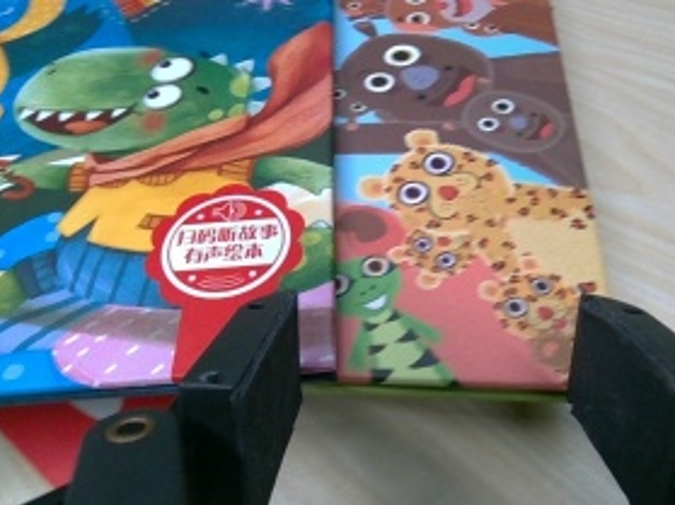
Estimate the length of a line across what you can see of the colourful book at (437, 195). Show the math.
True span ≈ 6.5 cm
Opposite edges: (339, 195), (586, 195)
Apparent span = 586 - 339 = 247 px
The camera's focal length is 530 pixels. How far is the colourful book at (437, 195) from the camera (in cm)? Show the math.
Distance = focal length × true span / apparent span = 530 × 6.5 / 247 = 13.9 cm
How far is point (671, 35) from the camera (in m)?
0.222
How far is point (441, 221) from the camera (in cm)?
13.4
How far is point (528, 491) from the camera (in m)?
0.128
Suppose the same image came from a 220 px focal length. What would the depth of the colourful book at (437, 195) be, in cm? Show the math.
Distance = focal length × true span / apparent span = 220 × 6.5 / 247 = 5.8 cm
